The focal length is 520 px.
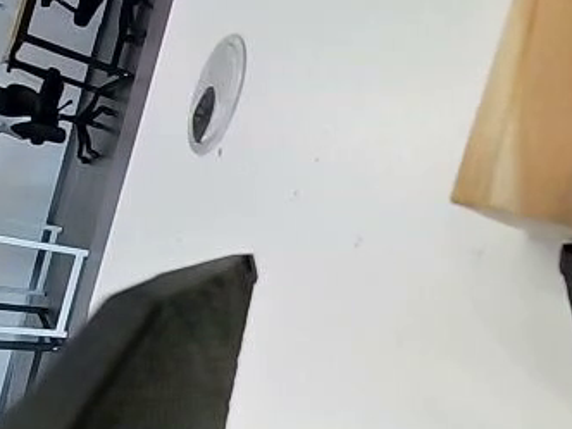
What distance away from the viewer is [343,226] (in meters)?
0.16

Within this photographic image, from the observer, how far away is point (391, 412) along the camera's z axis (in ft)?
0.41

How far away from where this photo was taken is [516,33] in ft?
0.32

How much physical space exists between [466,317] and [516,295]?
0.046 ft

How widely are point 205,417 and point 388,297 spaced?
69 mm

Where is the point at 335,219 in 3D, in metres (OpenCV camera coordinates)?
(0.016, 0.002, 0.165)

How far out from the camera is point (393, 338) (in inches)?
5.09

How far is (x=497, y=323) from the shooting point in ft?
0.34

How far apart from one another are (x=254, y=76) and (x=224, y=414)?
186 mm

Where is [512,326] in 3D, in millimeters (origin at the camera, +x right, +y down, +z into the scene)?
(46, 23, 99)

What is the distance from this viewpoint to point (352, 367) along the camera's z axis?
0.462ft

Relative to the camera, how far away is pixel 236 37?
0.28 m

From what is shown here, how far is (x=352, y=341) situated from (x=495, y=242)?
5.3cm

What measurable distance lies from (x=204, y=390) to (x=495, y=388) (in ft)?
0.19

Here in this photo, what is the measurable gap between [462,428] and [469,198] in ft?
0.16

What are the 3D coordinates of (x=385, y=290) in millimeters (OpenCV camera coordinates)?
(27, 21, 137)

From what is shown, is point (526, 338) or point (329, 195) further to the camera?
point (329, 195)

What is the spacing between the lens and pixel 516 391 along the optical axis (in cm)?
9.4

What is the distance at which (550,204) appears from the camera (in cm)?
7.9
